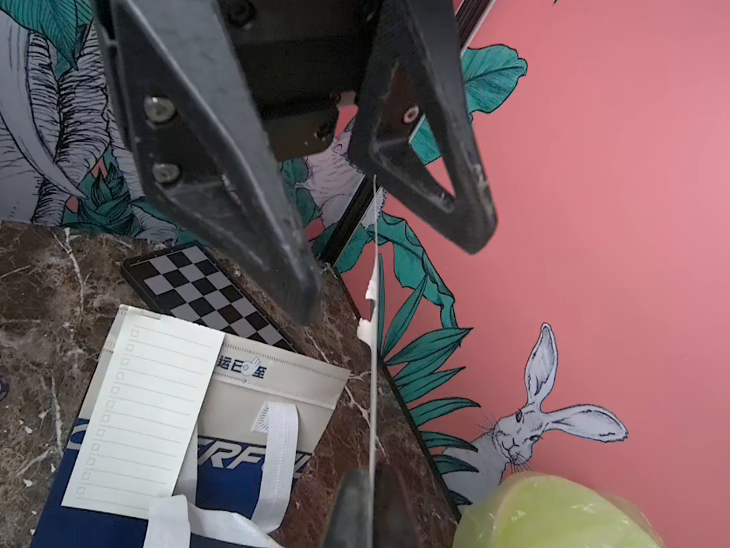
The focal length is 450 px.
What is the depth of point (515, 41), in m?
0.766
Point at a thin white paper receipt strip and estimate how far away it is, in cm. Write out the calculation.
Pixel: (139, 431)
Opposite edges: (96, 403), (193, 434)
Size in pixels = sqrt((193 - 96)^2 + (434 - 403)^2) = 102 px
Actual size: about 7.1 cm
Distance from the camera = focal length * actual size / size in pixels = 450 * 7.1 / 102 = 31.3 cm
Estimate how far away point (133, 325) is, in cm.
32.6
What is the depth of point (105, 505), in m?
0.325
